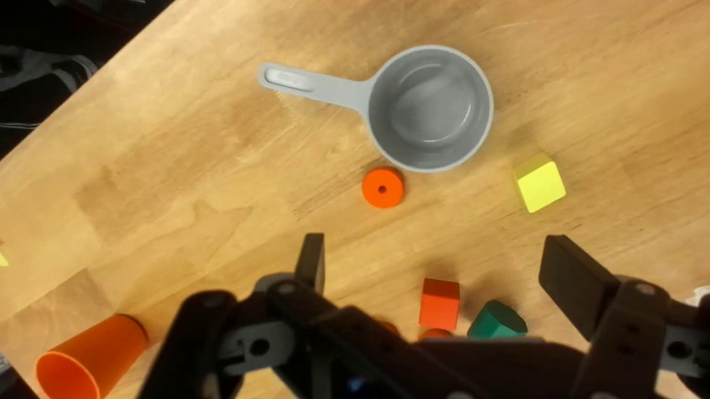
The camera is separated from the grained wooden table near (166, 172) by 408 millimeters.
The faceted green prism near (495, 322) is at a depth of 339 millimeters.
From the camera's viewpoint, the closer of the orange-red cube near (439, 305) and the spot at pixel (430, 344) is the spot at pixel (430, 344).
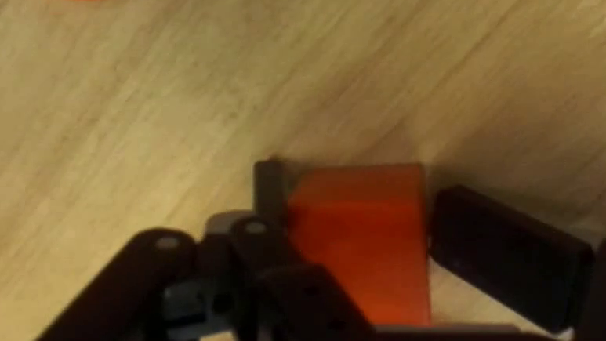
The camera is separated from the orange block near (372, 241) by 136 millimeters.
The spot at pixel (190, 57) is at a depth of 163 millimeters.
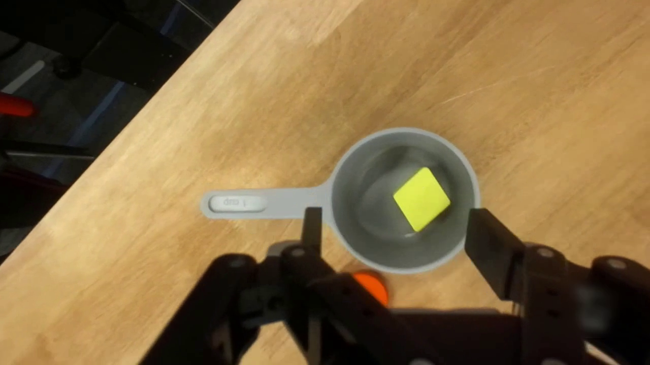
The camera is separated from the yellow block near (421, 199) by 234 millimeters.
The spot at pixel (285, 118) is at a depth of 286 millimeters.
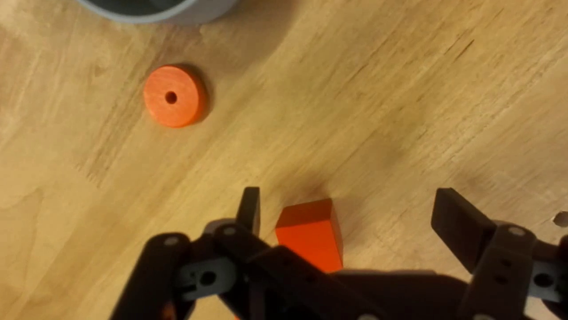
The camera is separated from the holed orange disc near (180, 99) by 190 millimeters.
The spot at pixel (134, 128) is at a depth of 211 millimeters.
